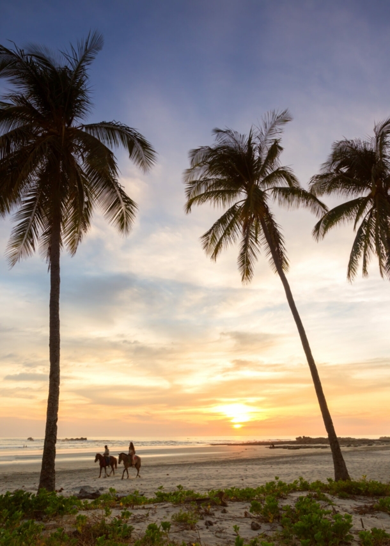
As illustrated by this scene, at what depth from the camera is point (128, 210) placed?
518 inches

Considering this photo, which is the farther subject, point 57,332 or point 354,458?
point 354,458

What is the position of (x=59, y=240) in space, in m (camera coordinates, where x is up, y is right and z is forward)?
(1.02, -4.21, 11.61)

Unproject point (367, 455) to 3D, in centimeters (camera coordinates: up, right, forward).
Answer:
(-1240, 1175, 2547)

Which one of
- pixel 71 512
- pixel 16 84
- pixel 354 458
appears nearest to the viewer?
pixel 71 512

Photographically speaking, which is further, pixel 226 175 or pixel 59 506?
pixel 226 175

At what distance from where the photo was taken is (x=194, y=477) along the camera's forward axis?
1647 cm

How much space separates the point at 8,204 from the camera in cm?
1163

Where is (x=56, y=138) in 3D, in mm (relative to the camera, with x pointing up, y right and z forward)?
(4150, -4269, 11562)

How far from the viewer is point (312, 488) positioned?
30.3 feet

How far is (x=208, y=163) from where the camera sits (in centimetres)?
1568

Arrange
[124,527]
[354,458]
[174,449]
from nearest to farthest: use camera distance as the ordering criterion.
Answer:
[124,527] < [354,458] < [174,449]

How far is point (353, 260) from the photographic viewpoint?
1517 cm

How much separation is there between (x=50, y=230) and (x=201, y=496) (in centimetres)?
927

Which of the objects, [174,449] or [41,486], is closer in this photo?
[41,486]

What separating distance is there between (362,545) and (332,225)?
13256mm

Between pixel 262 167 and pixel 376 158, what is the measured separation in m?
5.06

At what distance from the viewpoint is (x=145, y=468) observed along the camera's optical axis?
21359 millimetres

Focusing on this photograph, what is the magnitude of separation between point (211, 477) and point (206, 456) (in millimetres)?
19200

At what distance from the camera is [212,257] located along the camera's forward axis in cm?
1619

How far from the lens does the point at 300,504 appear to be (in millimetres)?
6789

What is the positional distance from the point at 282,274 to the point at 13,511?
10.8 meters

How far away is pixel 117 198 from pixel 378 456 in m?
23.8
